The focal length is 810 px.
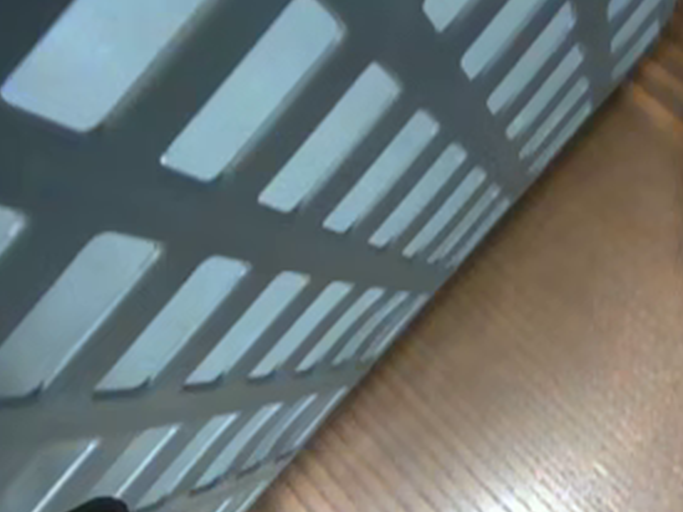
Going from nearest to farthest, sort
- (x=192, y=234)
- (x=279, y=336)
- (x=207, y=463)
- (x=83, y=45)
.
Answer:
(x=192, y=234) < (x=279, y=336) < (x=207, y=463) < (x=83, y=45)

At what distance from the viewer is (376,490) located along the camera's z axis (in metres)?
0.280

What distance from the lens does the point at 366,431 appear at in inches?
11.20

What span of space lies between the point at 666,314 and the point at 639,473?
0.171 feet

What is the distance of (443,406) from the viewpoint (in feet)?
0.901

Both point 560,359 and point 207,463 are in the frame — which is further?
point 560,359

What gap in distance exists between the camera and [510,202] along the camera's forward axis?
26.4 centimetres

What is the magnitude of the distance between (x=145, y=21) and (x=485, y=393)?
191 mm

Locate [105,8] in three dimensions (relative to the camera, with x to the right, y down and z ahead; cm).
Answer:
(-8.7, -9.4, 33.4)

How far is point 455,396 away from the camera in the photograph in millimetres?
273

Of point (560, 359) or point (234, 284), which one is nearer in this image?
point (234, 284)

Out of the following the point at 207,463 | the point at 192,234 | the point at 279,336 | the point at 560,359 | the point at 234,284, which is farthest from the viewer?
the point at 560,359

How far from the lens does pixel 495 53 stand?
0.560ft

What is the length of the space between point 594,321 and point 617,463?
1.84 inches

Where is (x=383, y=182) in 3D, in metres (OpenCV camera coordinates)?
(0.010, -0.016, 0.179)

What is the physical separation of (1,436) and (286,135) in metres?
0.064

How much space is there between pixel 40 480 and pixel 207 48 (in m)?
0.088

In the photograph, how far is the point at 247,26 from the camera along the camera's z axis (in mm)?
111

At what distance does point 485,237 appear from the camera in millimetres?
278

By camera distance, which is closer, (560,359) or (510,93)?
(510,93)

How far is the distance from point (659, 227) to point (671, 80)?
52mm

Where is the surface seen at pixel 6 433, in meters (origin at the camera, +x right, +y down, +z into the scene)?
(-0.051, 0.028, 0.139)

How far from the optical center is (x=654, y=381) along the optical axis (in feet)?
0.811
